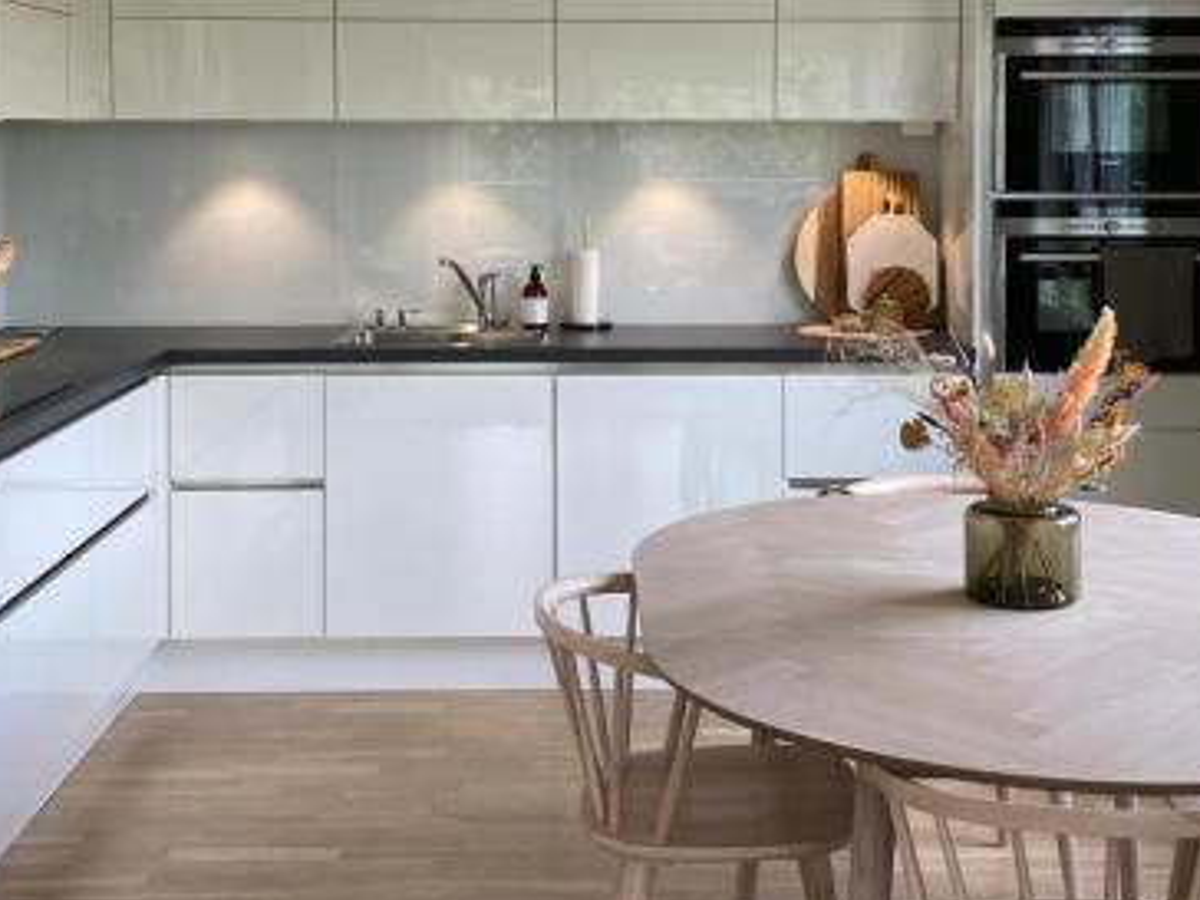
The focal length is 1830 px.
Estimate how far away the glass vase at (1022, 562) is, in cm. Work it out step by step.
Opposite edges: (962, 554), (1081, 554)
Physical span ≈ 18.2 cm
Span in the image = 1081 - 962 = 119 px
Depth = focal length × physical span / span in the image = 1830 × 18.2 / 119 = 279.9 cm
